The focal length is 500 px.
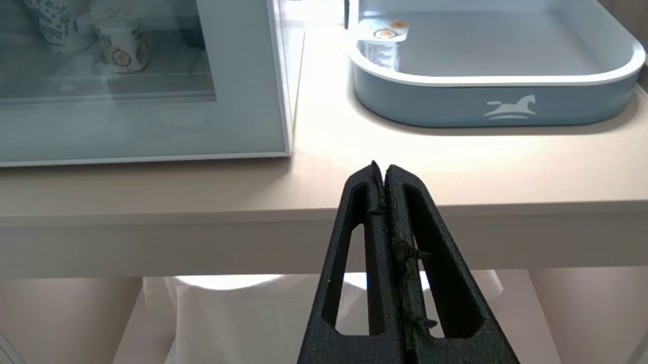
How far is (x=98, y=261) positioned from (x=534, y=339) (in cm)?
74.7

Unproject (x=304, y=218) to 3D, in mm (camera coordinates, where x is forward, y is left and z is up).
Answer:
(476, 19, -35)

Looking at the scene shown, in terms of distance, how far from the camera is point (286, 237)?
19.39 inches

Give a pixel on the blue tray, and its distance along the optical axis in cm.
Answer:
(503,95), 53.8 cm

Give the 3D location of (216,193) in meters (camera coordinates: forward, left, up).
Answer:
(0.493, 0.104, -0.012)

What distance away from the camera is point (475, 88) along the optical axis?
0.535 meters

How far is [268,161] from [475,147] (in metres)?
0.218

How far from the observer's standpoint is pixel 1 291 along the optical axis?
64.5 centimetres

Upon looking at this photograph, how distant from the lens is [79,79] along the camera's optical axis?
1.551 ft

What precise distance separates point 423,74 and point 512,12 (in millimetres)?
251

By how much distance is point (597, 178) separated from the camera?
0.488 meters

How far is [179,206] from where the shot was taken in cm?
48.1

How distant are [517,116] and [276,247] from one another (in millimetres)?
297

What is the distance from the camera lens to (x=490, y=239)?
49.2cm

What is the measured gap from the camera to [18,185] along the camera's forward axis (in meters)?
0.519

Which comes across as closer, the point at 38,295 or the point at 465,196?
the point at 465,196

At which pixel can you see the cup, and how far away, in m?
(382,42), 0.609 m

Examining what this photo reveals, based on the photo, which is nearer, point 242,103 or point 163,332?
point 242,103
